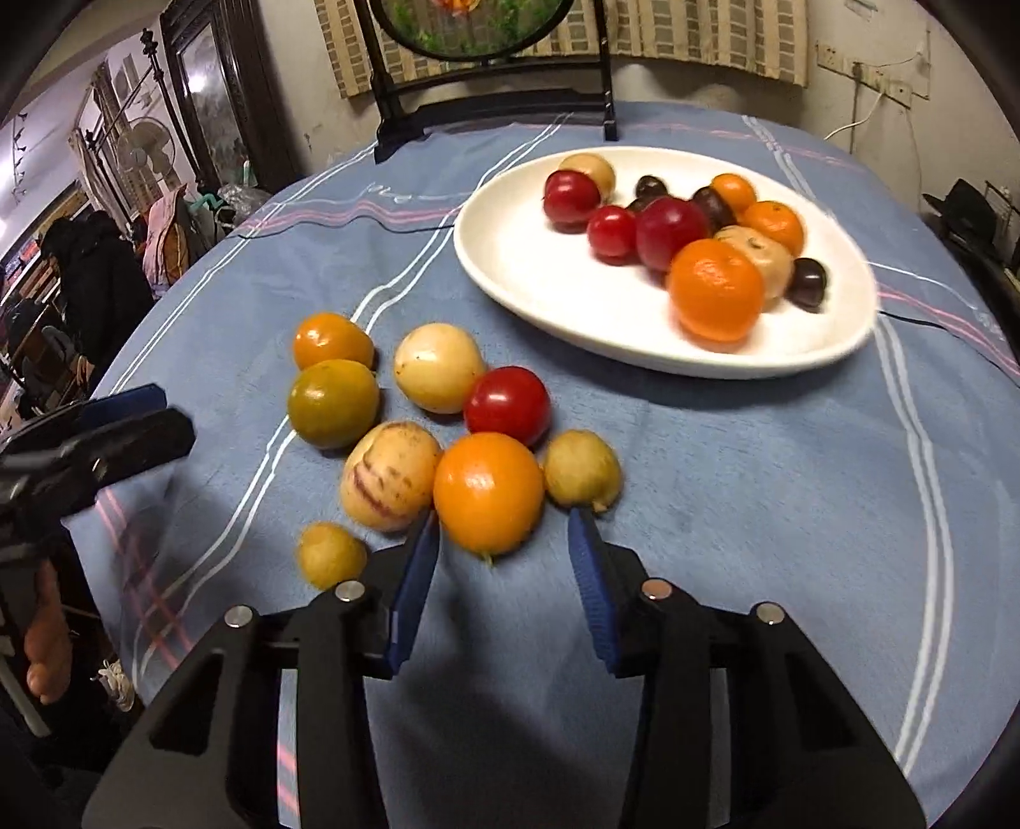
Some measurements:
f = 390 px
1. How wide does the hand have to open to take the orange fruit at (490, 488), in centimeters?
Roughly 3.5cm.
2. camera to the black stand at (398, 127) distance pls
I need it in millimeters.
Roughly 484mm.
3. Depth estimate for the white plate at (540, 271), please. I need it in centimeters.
About 21.0cm.
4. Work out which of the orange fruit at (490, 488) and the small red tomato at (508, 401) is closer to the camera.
Looks like the orange fruit.
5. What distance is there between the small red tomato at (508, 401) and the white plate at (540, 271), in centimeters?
That's roughly 10.8cm.
